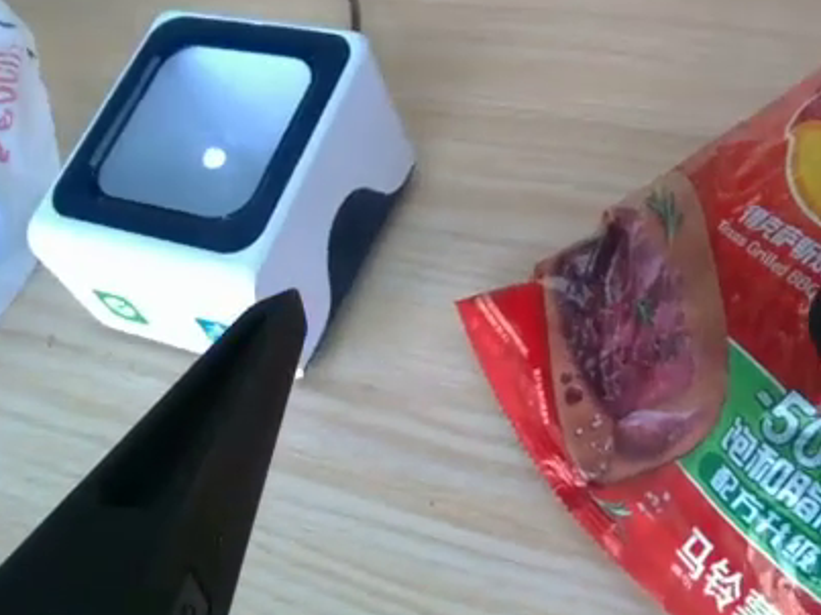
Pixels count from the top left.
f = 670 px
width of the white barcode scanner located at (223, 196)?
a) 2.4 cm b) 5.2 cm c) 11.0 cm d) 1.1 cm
c
